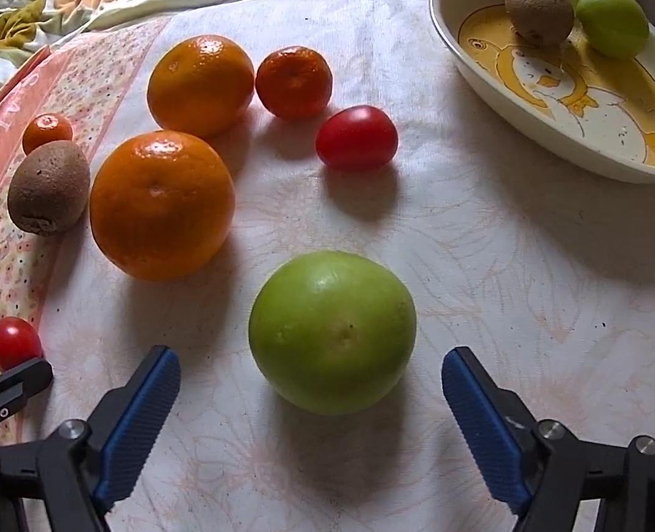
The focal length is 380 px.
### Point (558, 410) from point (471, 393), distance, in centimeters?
~6.4 cm

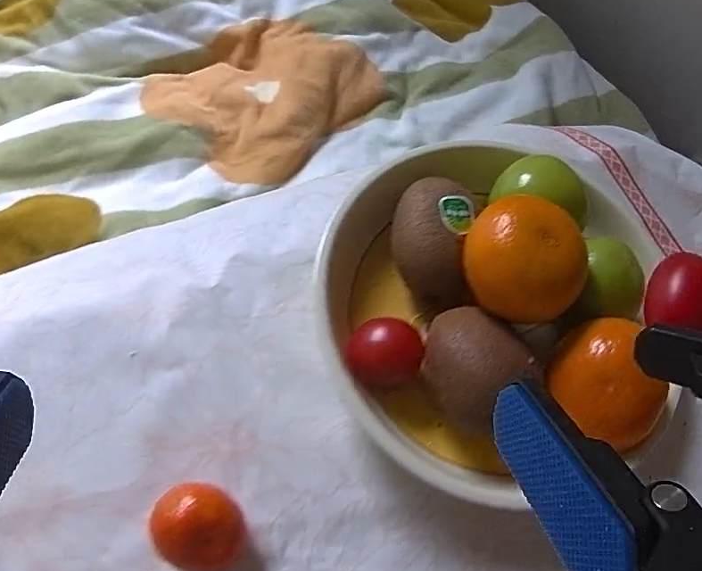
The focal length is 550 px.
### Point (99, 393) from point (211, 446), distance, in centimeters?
~5.9 cm

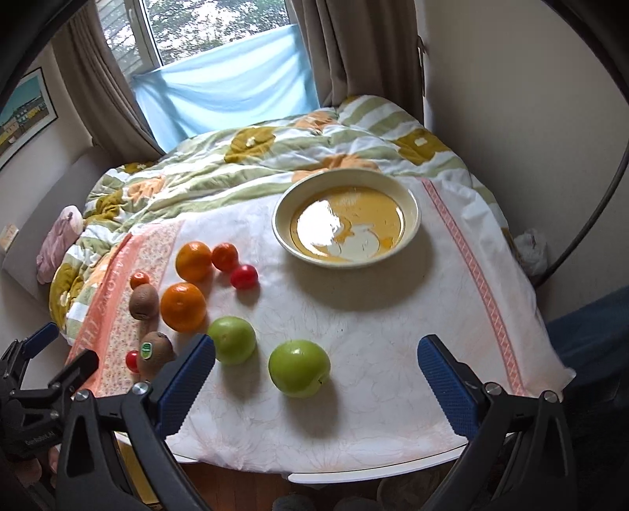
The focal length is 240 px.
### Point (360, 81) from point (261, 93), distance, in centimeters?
~62.6 cm

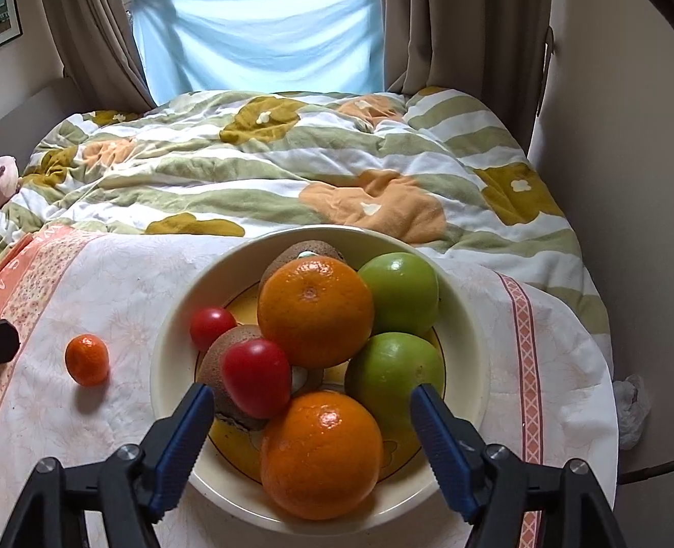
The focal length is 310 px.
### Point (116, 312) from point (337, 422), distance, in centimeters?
~22.0 cm

